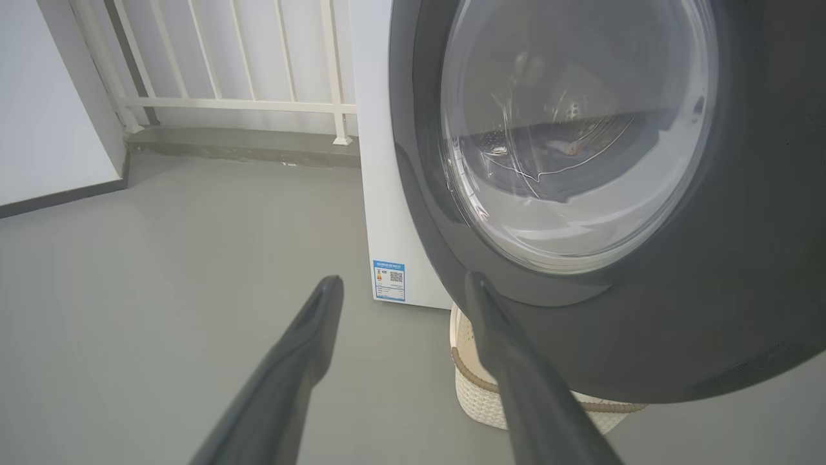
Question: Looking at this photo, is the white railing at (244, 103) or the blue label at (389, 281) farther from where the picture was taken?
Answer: The white railing

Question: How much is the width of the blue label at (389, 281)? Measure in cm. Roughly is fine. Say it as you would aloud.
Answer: Seven centimetres

